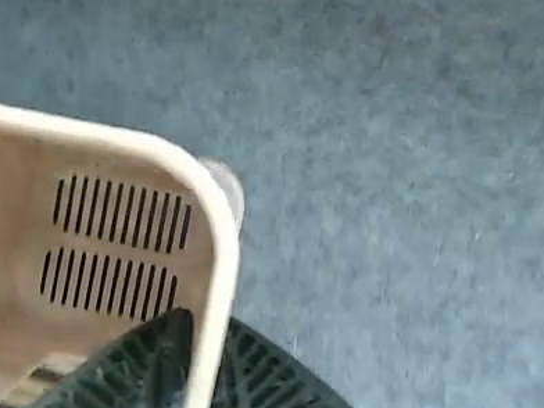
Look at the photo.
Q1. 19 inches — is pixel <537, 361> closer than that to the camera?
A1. yes

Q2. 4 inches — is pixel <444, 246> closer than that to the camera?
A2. no

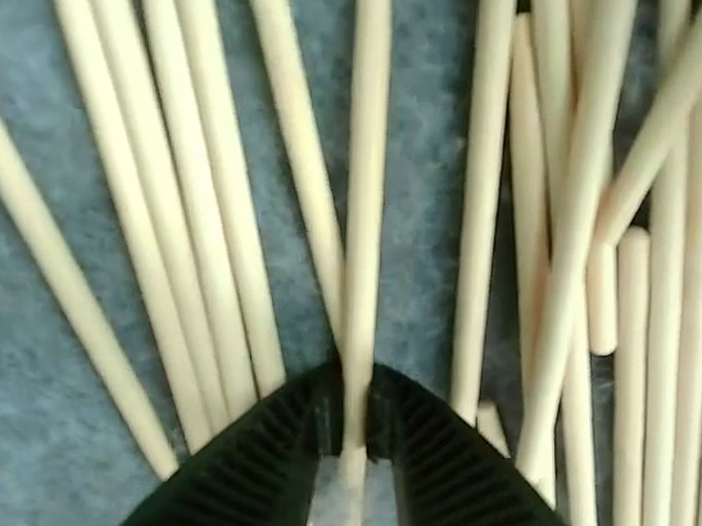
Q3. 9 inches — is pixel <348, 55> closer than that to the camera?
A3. yes

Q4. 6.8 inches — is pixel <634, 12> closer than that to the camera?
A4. yes

